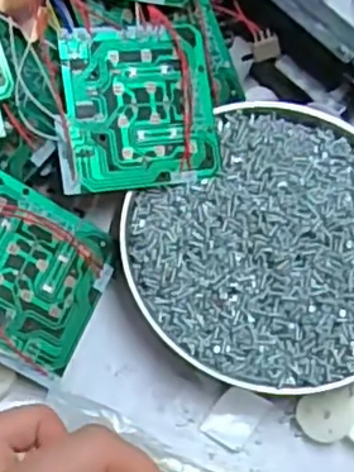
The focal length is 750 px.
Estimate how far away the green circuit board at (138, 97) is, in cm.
33.2
